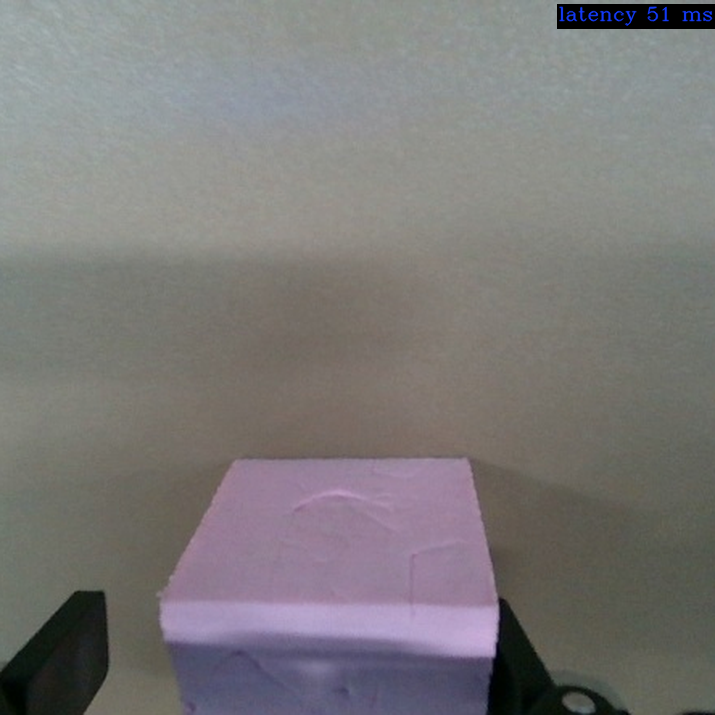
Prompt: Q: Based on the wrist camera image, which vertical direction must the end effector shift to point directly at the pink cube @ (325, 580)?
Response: up

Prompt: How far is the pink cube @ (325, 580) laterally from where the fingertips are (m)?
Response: 0.010 right

